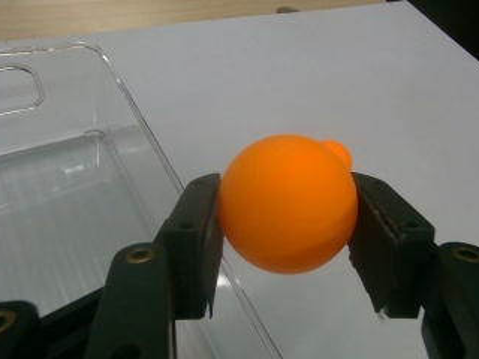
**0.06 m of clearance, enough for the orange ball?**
Yes

